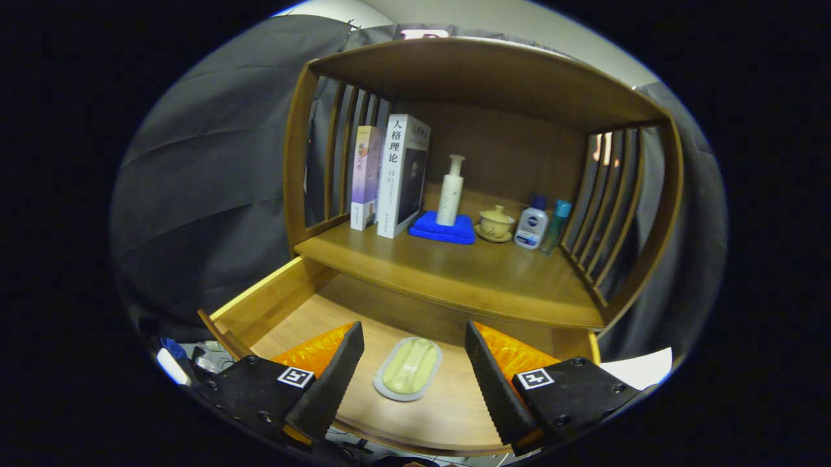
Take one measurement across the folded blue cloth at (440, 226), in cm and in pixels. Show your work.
Physical span: about 12.3 cm
Edge pixels: (414, 223), (473, 231)
Span in pixels = sqrt((473 - 414)^2 + (231 - 223)^2) = 60 px
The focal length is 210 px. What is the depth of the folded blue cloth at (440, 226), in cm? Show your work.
Distance from the camera = focal length * physical span / span in pixels = 210 * 12.3 / 60 = 43.0 cm
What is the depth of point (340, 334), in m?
0.117
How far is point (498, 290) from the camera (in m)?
0.281
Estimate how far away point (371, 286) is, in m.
0.411
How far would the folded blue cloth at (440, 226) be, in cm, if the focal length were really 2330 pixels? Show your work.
Distance from the camera = focal length * physical span / span in pixels = 2330 * 12.3 / 60 = 477.6 cm
